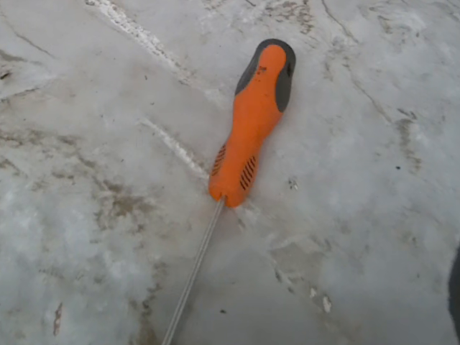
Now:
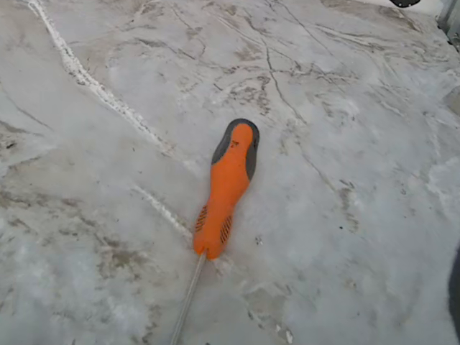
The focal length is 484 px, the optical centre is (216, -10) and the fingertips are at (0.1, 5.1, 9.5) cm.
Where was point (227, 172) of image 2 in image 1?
[253, 104]
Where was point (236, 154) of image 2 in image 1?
[264, 82]
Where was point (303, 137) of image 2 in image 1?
[353, 59]
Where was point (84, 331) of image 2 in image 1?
[73, 293]
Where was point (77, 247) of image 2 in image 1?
[73, 192]
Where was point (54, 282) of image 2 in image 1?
[43, 234]
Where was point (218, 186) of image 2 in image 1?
[241, 120]
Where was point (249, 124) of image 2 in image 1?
[282, 46]
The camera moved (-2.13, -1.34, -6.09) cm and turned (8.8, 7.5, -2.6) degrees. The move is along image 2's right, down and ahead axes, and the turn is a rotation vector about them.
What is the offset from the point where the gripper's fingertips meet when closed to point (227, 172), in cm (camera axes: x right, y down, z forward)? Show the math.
Same point in image 1: (253, 104)
Lens distortion: small
With the camera's turn undone = (253, 104) rotated by (-8.8, -7.5, 2.6) degrees = (182, 186)
Disparity in x = 182 - 227 = -45 px
Pixels from centre = 182 - 216 = -34 px
Depth = (focal length · move right - pixels from centre · move ahead) / disparity = (484 · (-2.13) - (-34) · (-6.09)) / (-45) = (-1030.92 - 207.06) / (-45) = -1237.98 / (-45) = 27.5 cm
Right of the camera ≈ 0.6 cm
Down from the camera ≈ 9.7 cm
From the fingertips = (right, down, depth) - fingertips = (0.6, 9.7, 27.5) - (0.1, 5.1, 9.5) = (0.5, 4.6, 18.0) cm
Is that point where the fingertips would close? no
